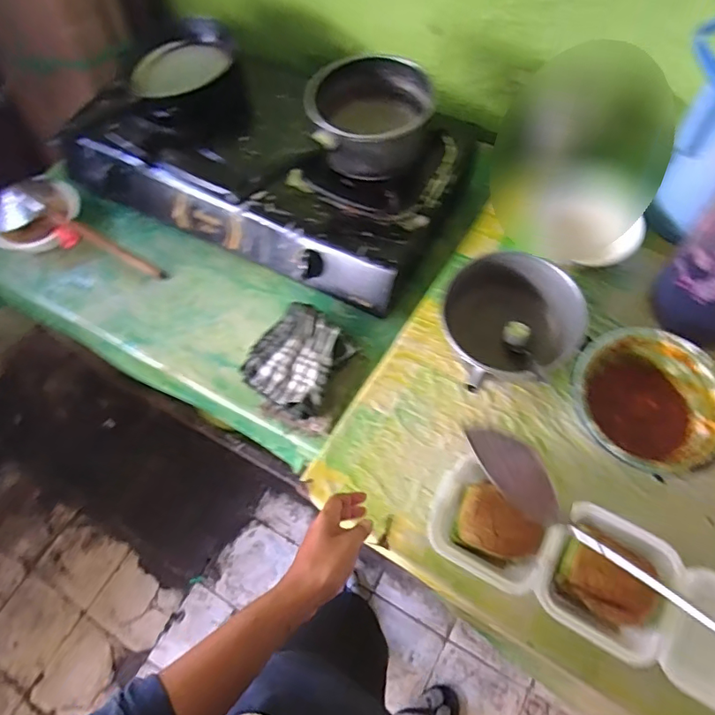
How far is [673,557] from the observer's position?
55.5cm

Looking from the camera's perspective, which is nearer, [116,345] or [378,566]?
[116,345]

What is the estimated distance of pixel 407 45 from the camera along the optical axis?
940 millimetres

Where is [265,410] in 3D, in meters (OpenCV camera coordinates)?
(-0.142, 0.082, 0.786)

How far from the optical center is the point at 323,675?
1.716 ft

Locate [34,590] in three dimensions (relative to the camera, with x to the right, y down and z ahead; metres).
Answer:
(-0.841, 0.609, 1.335)

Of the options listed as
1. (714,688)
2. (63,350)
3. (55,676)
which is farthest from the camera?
(63,350)

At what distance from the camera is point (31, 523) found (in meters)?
1.425

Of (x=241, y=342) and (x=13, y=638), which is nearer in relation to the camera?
(x=241, y=342)

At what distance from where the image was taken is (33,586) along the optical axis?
1.342 m

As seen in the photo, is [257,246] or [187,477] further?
[187,477]

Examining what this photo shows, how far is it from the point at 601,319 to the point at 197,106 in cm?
80.7

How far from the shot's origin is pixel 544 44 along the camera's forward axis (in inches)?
33.63

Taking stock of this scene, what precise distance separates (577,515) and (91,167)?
0.978 meters

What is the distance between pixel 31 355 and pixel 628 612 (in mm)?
1698

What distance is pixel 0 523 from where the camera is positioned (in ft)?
4.655

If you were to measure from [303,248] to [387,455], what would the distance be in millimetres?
359

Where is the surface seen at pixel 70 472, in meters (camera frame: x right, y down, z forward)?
(-0.826, 0.331, 1.473)

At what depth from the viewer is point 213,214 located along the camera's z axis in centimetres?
87.1

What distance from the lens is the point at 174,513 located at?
1.371 m

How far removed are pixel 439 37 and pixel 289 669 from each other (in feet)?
3.250

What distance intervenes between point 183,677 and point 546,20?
100.9 cm

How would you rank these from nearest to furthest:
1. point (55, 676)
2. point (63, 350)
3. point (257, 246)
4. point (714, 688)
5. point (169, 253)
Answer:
1. point (714, 688)
2. point (257, 246)
3. point (169, 253)
4. point (55, 676)
5. point (63, 350)
